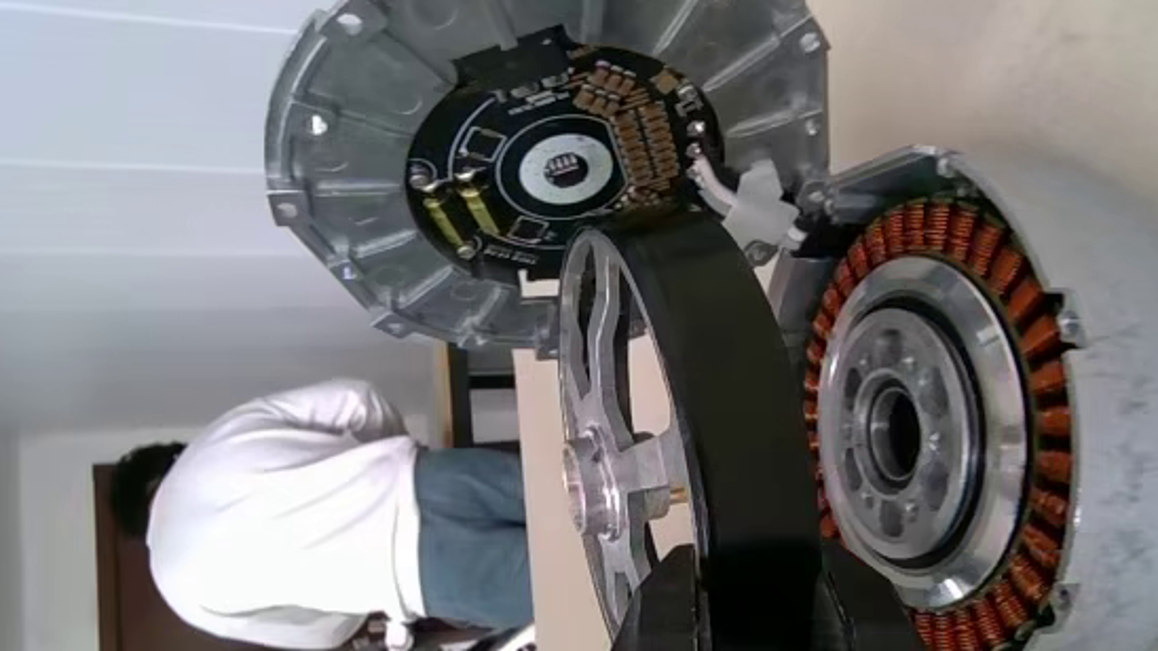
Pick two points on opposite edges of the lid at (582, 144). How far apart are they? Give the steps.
Actual size ≈ 8.4 cm
Endpoints: (267, 144), (827, 144)
Size in the image = 827 - 267 = 560 px
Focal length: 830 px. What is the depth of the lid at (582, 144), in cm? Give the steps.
Depth = focal length × actual size / size in the image = 830 × 8.4 / 560 = 12.4 cm
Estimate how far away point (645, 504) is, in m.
0.13
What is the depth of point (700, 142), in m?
0.13
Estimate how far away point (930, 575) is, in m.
0.13
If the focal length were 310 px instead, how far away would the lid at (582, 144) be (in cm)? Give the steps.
Depth = focal length × actual size / size in the image = 310 × 8.4 / 560 = 4.7 cm
